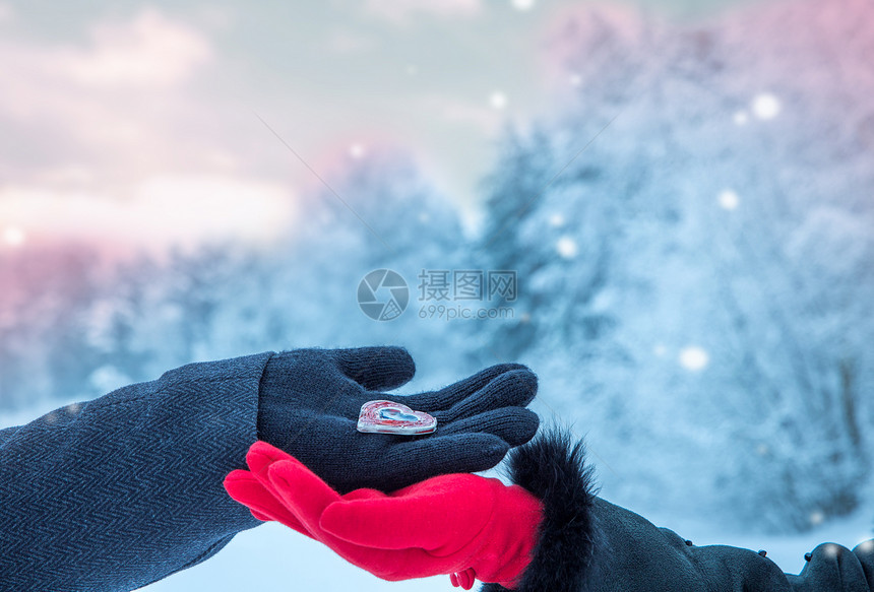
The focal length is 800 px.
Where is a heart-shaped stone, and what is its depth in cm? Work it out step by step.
Location: (394, 419)
Endpoints: (358, 415), (436, 423)
Size in the image = sqrt((436 - 358)^2 + (423 - 415)^2) = 78 px
Physical size: about 5.0 cm
Distance = focal length * physical size / size in the image = 800 * 5.0 / 78 = 51.3 cm
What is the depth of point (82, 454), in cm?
48.2
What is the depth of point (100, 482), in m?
0.48
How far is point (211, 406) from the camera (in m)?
0.50
